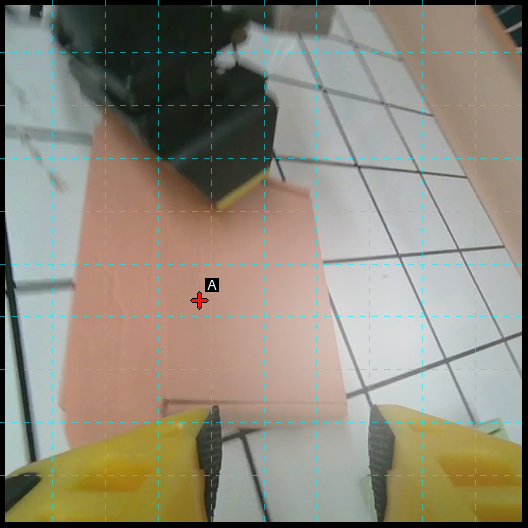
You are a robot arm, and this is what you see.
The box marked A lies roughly 13 cm from the fingertips.
